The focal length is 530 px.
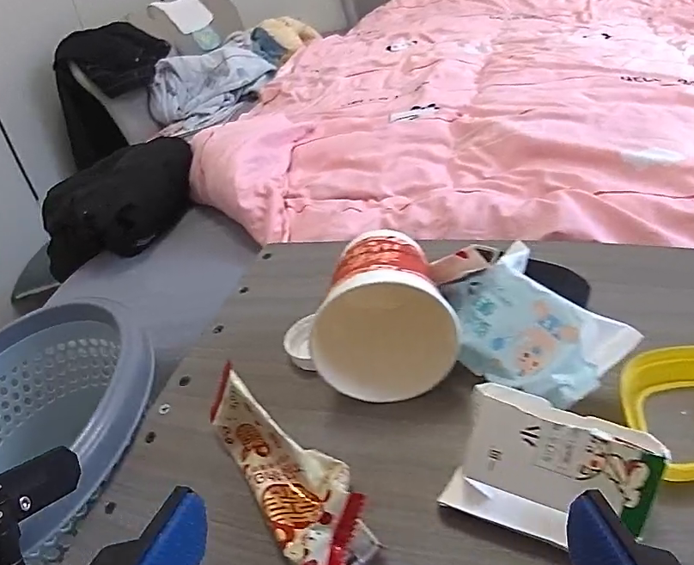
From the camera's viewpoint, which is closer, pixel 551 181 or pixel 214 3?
pixel 551 181

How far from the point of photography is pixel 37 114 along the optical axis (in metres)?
1.481

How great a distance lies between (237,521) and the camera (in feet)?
0.755

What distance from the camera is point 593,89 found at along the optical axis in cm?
81.1

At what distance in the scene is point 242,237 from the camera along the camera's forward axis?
0.755 meters

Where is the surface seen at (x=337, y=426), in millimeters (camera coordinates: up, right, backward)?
(-73, -6, -263)

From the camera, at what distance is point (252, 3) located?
7.978ft

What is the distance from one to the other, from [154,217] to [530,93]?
66.2 cm

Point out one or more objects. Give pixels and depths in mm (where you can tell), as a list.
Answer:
- tipped paper cup (388, 329): 248 mm
- snack wrapper (294, 484): 230 mm
- tissue pack (526, 329): 236 mm
- torn carton (543, 467): 182 mm
- small white lid (300, 342)

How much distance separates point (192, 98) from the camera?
161.5cm

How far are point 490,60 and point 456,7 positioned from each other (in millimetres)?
765

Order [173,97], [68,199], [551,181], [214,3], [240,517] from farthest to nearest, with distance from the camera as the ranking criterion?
[214,3]
[173,97]
[68,199]
[551,181]
[240,517]

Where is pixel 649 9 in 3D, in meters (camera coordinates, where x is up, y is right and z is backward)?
(0.990, 1.006, -1.437)

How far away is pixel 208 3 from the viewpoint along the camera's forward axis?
1948mm

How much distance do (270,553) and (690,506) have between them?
0.188 meters

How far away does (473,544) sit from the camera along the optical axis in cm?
19.2

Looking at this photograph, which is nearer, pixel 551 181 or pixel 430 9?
pixel 551 181

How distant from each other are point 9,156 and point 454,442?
1688mm
